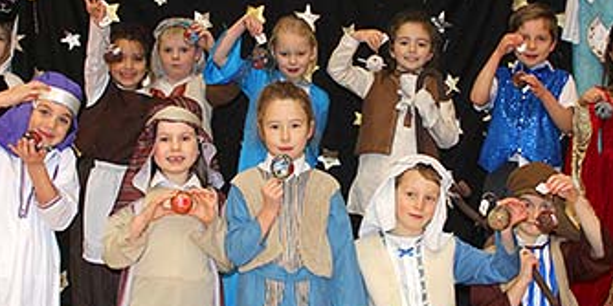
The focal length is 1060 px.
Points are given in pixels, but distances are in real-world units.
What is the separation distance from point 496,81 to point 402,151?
0.54 meters

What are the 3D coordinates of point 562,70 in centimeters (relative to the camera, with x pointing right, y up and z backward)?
(117, 38, -483)

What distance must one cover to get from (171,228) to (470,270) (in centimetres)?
105

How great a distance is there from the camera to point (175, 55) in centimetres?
462

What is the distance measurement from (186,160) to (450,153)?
6.20 feet

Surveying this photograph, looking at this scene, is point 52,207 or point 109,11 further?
point 109,11

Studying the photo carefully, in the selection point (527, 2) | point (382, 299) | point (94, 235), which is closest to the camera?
point (382, 299)

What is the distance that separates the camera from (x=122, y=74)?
4.56 metres

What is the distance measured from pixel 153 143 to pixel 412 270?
1.03m

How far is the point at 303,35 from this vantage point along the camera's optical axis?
4.46 metres

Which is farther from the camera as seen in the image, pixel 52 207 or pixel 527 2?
pixel 527 2

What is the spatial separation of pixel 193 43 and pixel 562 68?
184cm

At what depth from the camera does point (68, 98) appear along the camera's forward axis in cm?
373

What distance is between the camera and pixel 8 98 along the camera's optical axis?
11.7 feet

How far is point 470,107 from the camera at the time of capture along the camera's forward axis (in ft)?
17.2

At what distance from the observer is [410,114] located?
4.54 m

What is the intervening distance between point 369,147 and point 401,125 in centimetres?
16

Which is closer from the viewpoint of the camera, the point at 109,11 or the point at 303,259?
the point at 303,259

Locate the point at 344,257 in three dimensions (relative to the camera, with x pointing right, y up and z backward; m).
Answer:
(0.13, -0.36, -3.65)

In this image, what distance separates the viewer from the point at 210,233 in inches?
145

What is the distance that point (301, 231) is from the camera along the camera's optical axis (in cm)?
367

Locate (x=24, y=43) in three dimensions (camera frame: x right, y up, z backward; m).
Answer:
(-1.45, 0.56, -5.53)

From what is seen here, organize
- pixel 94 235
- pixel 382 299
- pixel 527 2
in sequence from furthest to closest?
pixel 527 2, pixel 94 235, pixel 382 299
